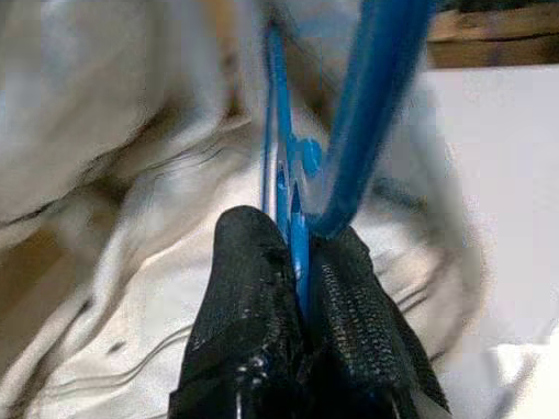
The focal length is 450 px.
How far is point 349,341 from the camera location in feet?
0.201

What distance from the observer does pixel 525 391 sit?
0.714 feet

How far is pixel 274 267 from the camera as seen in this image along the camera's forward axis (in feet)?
0.231

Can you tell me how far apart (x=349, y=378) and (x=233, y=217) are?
38 millimetres

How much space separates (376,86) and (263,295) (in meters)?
0.033

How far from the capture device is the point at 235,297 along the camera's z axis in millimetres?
65

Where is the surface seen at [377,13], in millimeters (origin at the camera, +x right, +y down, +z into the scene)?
(10, -21, 46)

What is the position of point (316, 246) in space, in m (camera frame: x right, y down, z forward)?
(0.006, 0.006, 0.075)

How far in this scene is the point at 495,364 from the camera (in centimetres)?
23.6

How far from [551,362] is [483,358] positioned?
30 millimetres

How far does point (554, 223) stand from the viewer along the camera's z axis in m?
0.329

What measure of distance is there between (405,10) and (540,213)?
34.6 centimetres

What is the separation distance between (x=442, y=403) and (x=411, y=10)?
49 millimetres

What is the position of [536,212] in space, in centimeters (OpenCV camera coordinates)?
(19.2, 0.2, 34.2)

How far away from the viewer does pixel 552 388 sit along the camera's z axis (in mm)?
216

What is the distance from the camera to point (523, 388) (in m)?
0.218

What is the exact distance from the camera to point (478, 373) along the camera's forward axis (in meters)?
0.233
